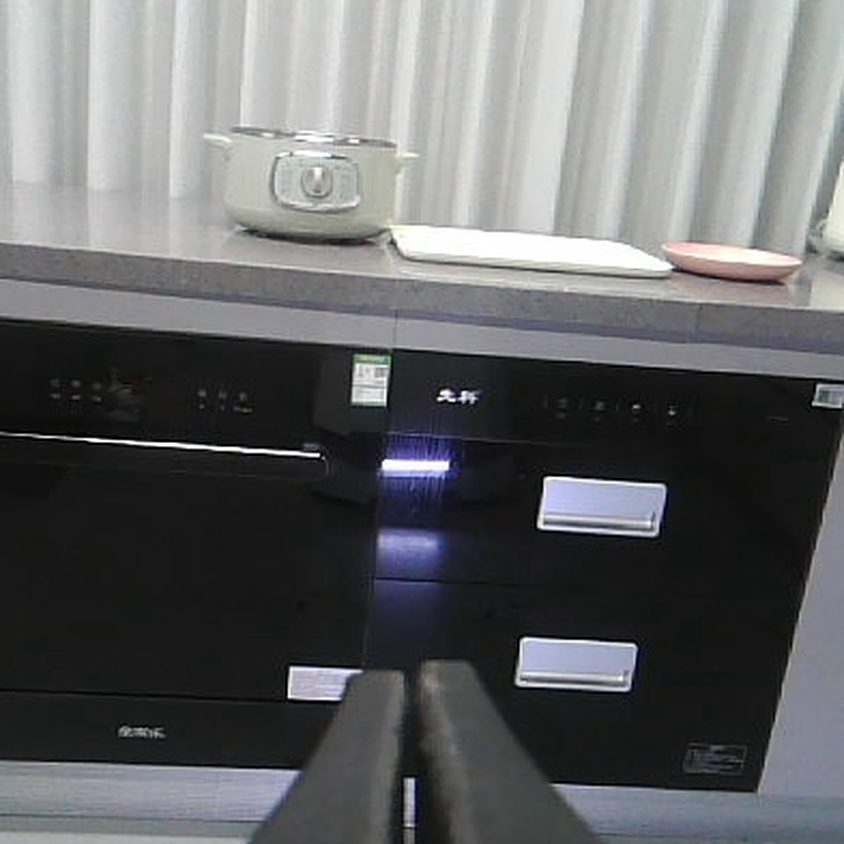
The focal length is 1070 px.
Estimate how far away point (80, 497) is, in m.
1.321
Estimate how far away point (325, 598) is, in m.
1.400
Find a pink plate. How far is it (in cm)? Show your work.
Pixel: (711, 258)
Endpoints: (664, 252), (793, 271)
Apparent size = sqrt((793 - 664)^2 + (271 - 252)^2) = 130 px
Physical size: about 17.5 cm
Distance from the camera = focal length * physical size / apparent size = 1070 * 17.5 / 130 = 144.0 cm
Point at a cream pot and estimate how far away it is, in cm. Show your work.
Pixel: (295, 183)
Endpoints: (225, 178), (396, 191)
Apparent size = sqrt((396 - 225)^2 + (191 - 178)^2) = 171 px
Physical size: about 23.3 cm
Distance from the camera = focal length * physical size / apparent size = 1070 * 23.3 / 171 = 145.8 cm
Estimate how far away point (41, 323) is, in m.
1.251
